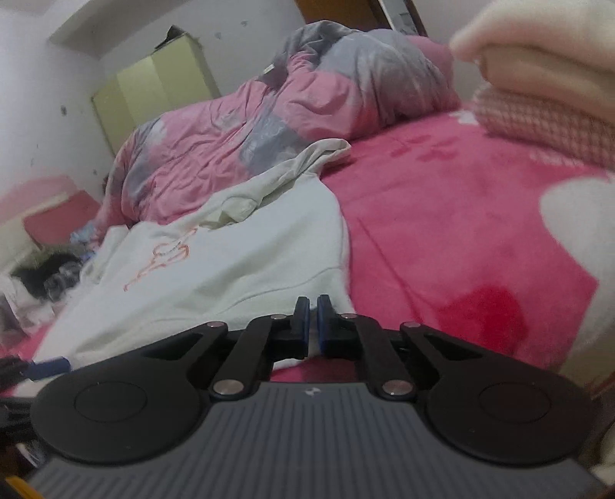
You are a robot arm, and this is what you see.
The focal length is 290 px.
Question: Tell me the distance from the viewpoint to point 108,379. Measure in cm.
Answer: I'd say 4.9 centimetres.

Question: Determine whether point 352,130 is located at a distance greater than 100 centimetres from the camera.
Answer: No

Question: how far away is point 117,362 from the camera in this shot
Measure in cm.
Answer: It's about 5.6 centimetres away.

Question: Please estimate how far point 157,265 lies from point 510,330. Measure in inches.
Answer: 17.4 inches or so.

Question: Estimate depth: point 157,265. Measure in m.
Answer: Depth: 0.396 metres.

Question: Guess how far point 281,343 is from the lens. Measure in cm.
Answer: Looks like 9.0 centimetres.

